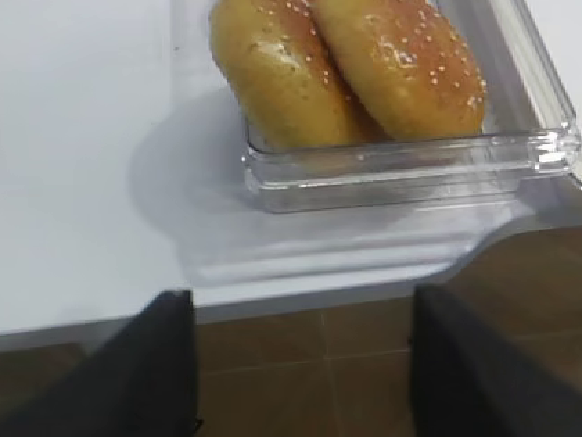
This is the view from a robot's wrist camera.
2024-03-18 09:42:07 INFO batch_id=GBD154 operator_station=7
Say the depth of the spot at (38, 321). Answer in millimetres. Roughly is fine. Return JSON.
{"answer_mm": 286}
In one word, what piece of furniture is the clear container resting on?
Table
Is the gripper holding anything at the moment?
No, nothing
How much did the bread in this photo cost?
I can't tell the price of the bread from a photo.
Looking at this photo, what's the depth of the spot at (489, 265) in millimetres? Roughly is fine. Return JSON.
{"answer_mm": 1197}
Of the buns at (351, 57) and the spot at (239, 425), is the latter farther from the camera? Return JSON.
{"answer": true}
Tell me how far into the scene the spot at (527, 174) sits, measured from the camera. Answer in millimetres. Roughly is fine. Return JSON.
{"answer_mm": 280}
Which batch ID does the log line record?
The log line records batch ID GBD154.
